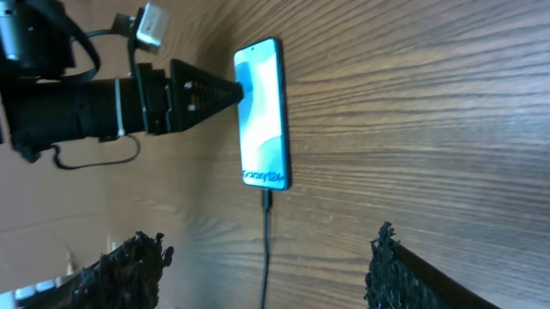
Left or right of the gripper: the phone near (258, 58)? left
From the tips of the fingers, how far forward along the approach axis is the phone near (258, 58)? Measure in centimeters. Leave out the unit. 26.1
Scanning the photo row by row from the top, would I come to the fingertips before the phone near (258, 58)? no
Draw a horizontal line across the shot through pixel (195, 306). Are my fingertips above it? yes
